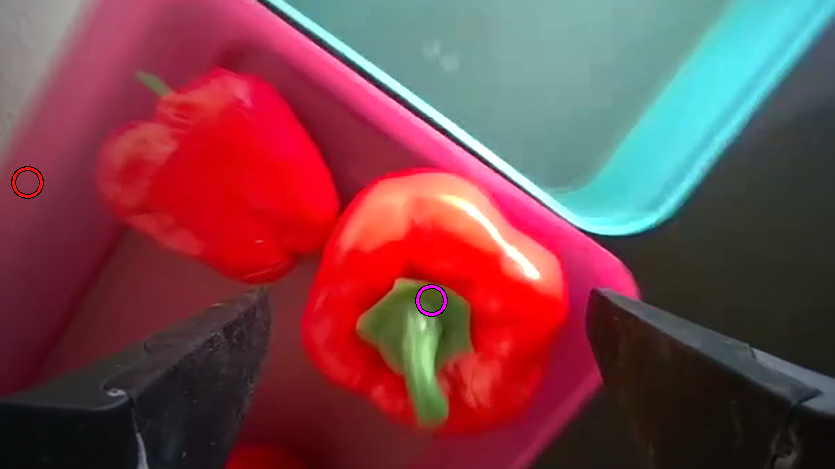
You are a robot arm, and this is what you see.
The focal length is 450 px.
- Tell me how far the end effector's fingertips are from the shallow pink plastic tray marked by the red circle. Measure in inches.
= 6.2
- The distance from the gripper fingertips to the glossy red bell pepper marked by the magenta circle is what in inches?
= 0.2
